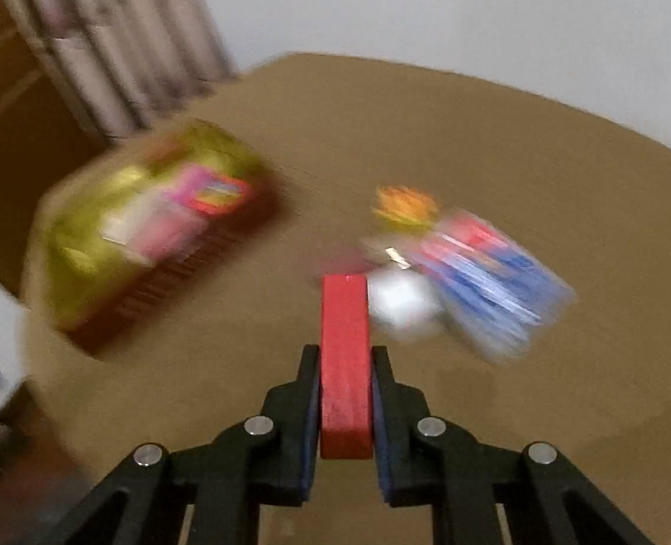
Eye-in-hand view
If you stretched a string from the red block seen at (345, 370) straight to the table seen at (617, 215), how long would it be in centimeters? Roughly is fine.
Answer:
~28 cm
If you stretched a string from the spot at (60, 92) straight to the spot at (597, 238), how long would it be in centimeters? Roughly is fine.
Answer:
~110 cm
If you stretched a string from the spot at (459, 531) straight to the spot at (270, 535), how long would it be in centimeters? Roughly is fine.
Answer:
~17 cm
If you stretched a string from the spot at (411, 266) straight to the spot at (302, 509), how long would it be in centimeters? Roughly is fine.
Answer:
~17 cm
